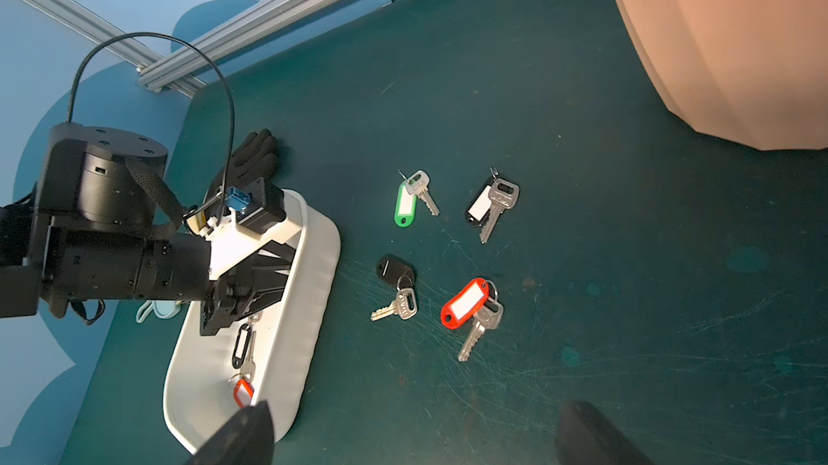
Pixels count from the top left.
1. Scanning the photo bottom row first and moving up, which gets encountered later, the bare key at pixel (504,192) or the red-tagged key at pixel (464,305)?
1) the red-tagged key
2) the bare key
2)
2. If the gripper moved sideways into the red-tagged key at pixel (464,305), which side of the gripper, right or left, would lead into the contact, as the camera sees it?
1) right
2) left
1)
